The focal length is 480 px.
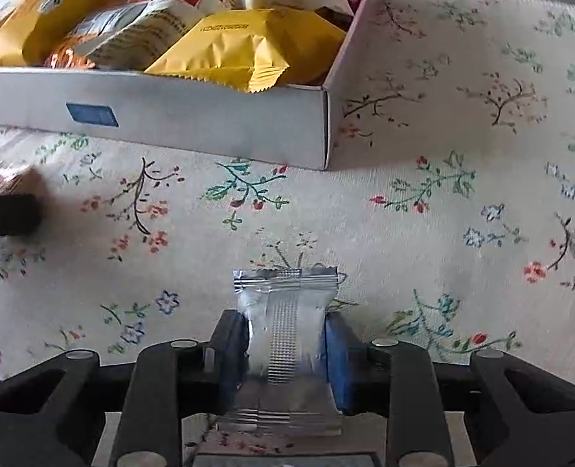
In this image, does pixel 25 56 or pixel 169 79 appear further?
pixel 25 56

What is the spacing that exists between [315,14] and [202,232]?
0.129 meters

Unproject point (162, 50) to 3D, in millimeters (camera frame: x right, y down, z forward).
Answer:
(-61, -89, 218)

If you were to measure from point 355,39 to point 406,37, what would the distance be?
0.278 feet

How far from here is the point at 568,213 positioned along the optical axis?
7.66 inches

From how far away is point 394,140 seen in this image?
0.230 metres

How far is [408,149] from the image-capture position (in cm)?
22.5

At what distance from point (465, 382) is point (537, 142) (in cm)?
18.3

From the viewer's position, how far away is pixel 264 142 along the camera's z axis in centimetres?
21.3

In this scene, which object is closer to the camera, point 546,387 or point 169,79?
point 546,387

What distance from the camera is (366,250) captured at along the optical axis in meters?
0.191

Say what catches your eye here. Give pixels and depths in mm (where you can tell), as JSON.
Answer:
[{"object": "small silver packet", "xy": [284, 307], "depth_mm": 141}, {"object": "cracker packet", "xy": [2, 178]}, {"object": "box", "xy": [180, 126], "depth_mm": 220}]

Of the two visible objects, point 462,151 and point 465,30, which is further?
point 465,30

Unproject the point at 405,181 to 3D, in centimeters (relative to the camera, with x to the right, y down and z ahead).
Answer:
(5.3, -2.3, 21.3)

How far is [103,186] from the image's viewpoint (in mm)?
224

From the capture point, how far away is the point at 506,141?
8.86 inches

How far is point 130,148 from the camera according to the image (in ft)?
0.782

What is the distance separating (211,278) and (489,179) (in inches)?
5.25
